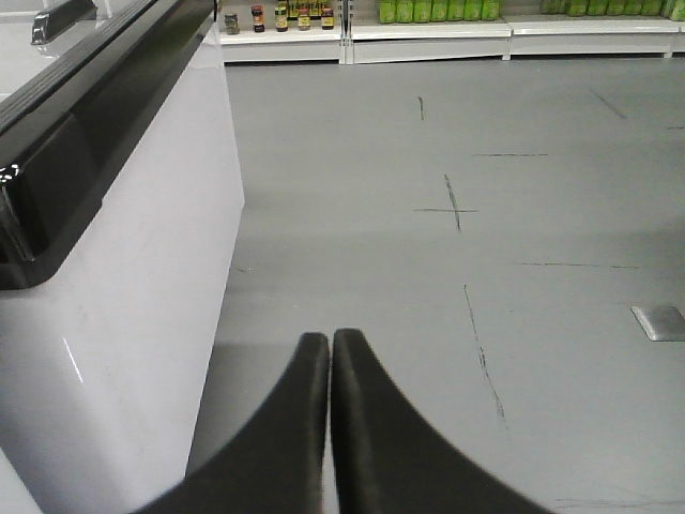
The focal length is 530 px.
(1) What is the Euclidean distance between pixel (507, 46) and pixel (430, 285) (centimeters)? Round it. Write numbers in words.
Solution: Two hundred twenty-seven centimetres
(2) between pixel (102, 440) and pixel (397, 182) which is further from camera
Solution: Pixel (397, 182)
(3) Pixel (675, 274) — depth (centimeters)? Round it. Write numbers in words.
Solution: One hundred fifty-one centimetres
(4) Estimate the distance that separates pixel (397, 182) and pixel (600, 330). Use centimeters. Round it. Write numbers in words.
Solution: Eighty centimetres
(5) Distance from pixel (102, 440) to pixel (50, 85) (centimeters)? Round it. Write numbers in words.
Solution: Twenty-nine centimetres
